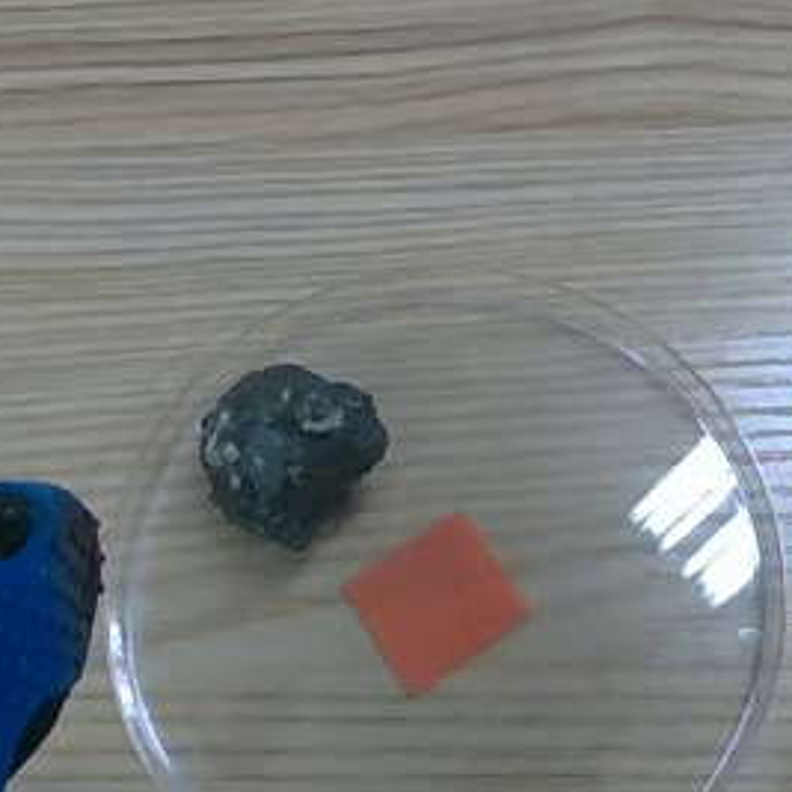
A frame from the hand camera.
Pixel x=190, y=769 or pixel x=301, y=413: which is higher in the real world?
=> Pixel x=301, y=413.
